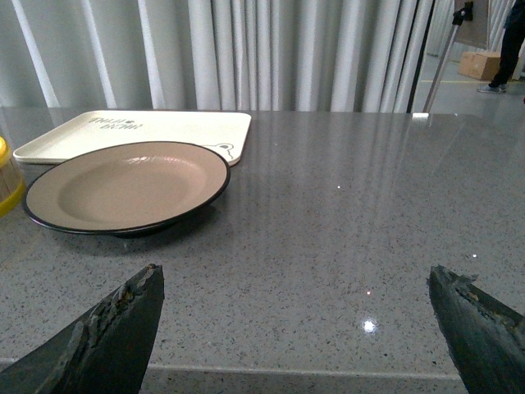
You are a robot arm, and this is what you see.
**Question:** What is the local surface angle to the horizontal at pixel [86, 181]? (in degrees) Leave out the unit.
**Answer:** 32

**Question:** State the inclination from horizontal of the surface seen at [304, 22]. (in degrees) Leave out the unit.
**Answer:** 87

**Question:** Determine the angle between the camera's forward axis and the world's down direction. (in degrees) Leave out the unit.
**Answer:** 60

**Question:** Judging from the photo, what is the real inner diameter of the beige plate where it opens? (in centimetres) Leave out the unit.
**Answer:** 20.2

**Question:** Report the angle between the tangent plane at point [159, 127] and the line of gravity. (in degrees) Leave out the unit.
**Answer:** 88

